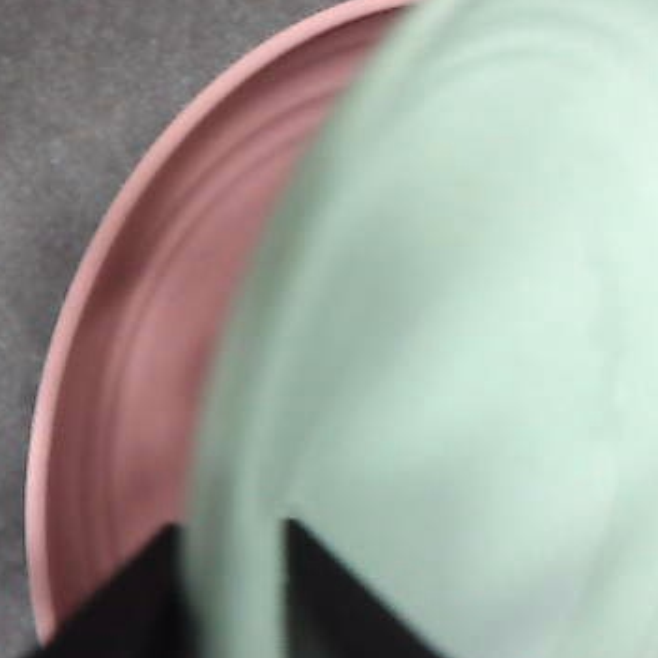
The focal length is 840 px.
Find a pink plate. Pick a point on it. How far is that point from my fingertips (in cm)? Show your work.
Where the fingertips would meet: at (236, 551), depth ~ 12.3 cm
Pink plate: at (143, 316), depth ~ 15.6 cm
Ahead = object depth - fingertip depth = 15.6 - 12.3 = 3.3 cm
Right of the fingertips ~ -1.7 cm
Down from the fingertips ~ -3.6 cm
Straight-line distance = sqrt(ahead**2 + right**2 + down**2) = sqrt(3.3**2 + (-1.7)**2 + (-3.6)**2) = 5.2 cm
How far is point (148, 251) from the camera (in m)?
0.153
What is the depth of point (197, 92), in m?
0.185
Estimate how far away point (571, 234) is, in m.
0.144
